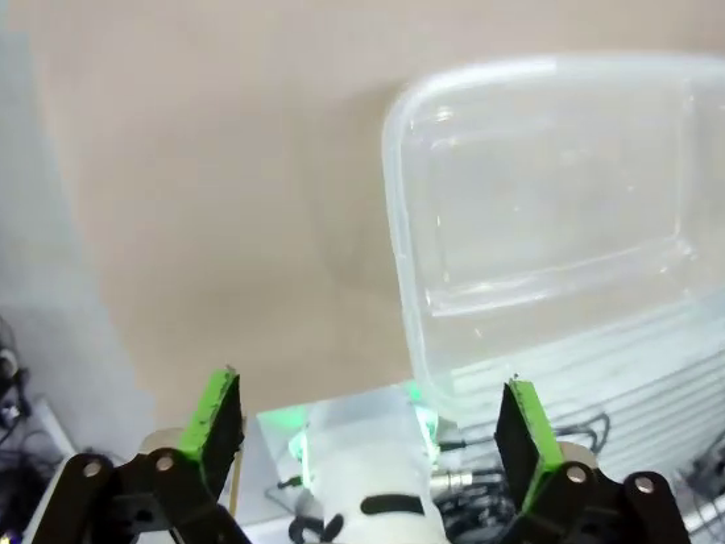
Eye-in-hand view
- the surface at (533, 196) camera depth: 35.0 cm
- the surface at (393, 527) camera range: 36.8 cm
- camera depth of the surface at (149, 352): 36.2 cm
- proximity winner the surface at (4, 223) vs the surface at (469, 281): the surface at (469, 281)
- depth of the surface at (716, 206): 37.4 cm
- estimated depth of the surface at (505, 196): 34.8 cm
- estimated 3D distance, the surface at (505, 196) to the surface at (716, 206): 23.9 cm
